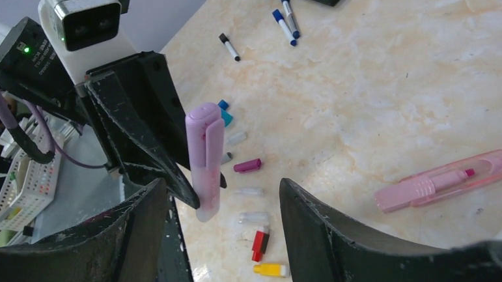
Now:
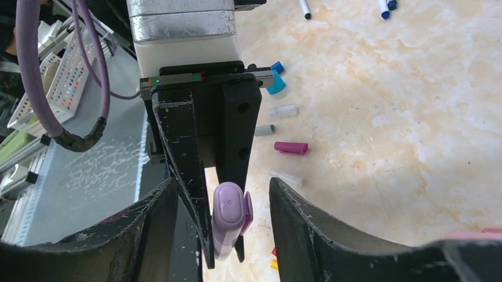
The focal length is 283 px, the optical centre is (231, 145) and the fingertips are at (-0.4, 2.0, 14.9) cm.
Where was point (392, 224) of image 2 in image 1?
[339, 200]
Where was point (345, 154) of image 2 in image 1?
[290, 157]
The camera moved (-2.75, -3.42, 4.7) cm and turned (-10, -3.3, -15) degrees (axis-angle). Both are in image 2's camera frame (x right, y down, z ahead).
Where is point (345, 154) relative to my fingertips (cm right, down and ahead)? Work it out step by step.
Same point in image 1: (290, 157)
Lens distortion: small
Corrected for the turn = (290, 157) rotated by (10, 3.3, 15) degrees = (309, 125)
Parallax in x = 309 - 345 = -36 px
Pixels from centre = 309 - 231 = 78 px
Depth = (focal length * move right - pixels from centre * move ahead) / parallax = (283 * (-2.75) - 78 * 4.7) / (-36) = (-778.25 - 366.6) / (-36) = -1144.85 / (-36) = 31.8 cm
Right of the camera = (x - centre x) * depth / focal length = (345 - 231) * 31.8 / 283 = 12.8 cm
Down from the camera = (y - centre y) * depth / focal length = (154 - 145) * 31.8 / 283 = 1.0 cm
From the fingertips = (right, down, depth) - fingertips = (12.8, 1.0, 31.8) - (-0.4, 2.0, 14.9) = (13.2, -1.0, 16.9) cm
If I closed now, would that point be between the fingertips? no
